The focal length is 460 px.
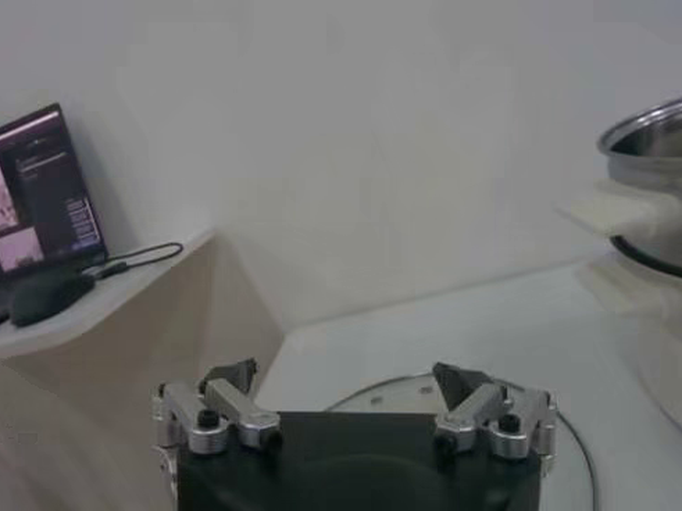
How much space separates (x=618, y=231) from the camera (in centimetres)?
27.8

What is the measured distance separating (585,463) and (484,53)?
19.14 inches

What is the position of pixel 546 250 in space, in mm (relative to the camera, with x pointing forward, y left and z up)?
(657, -293, 7)

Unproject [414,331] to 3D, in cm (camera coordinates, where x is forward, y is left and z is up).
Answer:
(62.4, -10.0, -10.3)

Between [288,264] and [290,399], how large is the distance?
0.784 ft

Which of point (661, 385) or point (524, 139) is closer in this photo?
point (661, 385)

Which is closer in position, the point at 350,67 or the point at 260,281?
the point at 350,67

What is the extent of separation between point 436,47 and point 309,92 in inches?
7.13

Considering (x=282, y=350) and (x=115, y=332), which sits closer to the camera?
(x=282, y=350)

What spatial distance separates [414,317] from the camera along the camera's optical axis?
0.662 meters

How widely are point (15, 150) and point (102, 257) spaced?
22.5cm

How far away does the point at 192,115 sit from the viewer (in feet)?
2.235

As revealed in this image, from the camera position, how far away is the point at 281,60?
0.637 m

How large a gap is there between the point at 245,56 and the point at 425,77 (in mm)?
255

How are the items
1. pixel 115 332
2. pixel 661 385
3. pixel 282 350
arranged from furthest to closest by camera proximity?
pixel 115 332 > pixel 282 350 > pixel 661 385

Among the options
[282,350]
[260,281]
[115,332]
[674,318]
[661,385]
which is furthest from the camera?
[115,332]

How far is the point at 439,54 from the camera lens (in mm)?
604

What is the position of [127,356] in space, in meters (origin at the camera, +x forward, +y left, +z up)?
(0.837, 0.400, -0.188)

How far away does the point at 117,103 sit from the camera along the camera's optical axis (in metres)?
0.695

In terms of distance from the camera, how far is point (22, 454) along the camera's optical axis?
3.176ft

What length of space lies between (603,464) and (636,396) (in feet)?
0.269

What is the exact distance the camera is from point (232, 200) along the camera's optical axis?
0.713m

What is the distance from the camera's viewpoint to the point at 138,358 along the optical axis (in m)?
0.836
